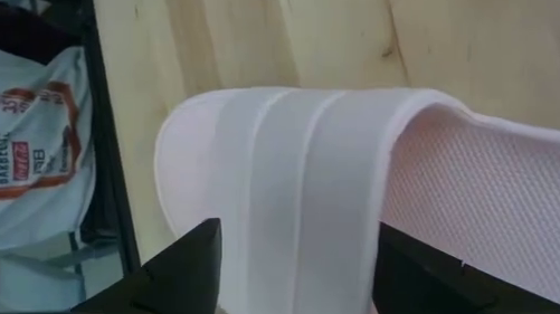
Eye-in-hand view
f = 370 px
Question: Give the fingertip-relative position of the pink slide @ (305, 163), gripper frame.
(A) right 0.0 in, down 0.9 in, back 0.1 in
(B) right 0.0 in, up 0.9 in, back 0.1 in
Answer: B

